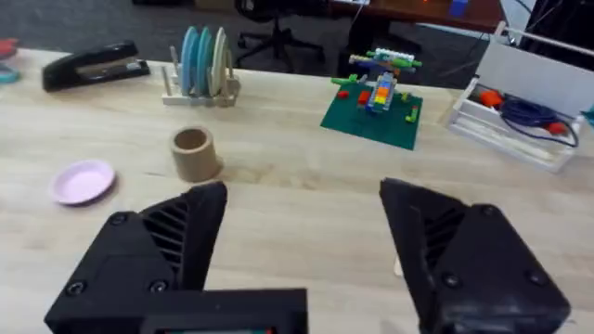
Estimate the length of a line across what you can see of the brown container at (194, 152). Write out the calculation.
Physical size ≈ 5.5 cm
Edges: (174, 161), (214, 148)
Size in the image = √((214 - 174)² + (161 - 148)²) = 42 px
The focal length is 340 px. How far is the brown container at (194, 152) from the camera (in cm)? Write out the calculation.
Depth = focal length × physical size / size in the image = 340 × 5.5 / 42 = 44.5 cm
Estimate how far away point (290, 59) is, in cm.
243.0
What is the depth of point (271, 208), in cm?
46.1
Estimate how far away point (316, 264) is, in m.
0.41
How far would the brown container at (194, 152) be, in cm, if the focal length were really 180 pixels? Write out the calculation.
Depth = focal length × physical size / size in the image = 180 × 5.5 / 42 = 23.6 cm
